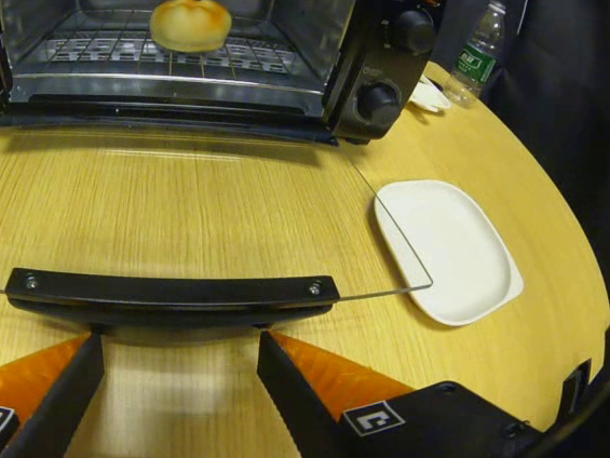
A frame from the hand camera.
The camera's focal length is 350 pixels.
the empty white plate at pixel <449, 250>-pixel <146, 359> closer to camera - Pixel <146, 359>
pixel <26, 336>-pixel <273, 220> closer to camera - Pixel <26, 336>
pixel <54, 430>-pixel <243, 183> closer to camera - Pixel <54, 430>
